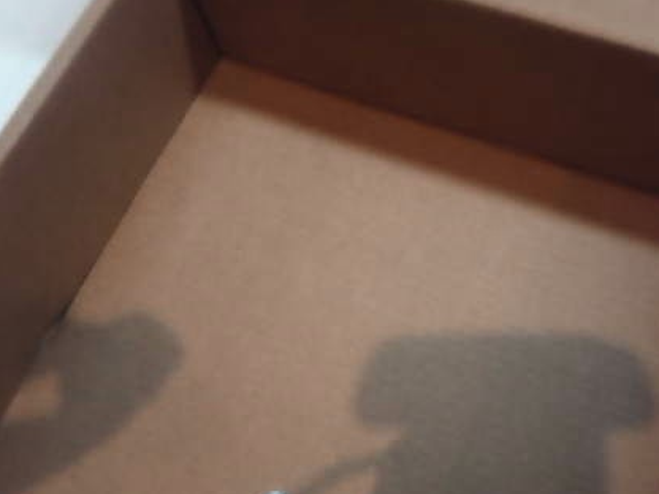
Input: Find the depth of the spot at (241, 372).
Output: about 23.1 cm
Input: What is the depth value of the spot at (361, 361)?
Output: about 22.6 cm
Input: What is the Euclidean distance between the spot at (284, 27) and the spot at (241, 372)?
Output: about 11.5 cm
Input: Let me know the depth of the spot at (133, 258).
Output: about 25.3 cm
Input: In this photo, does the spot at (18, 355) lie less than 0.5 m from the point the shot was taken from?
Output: yes
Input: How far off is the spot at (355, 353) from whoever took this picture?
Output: about 22.7 cm
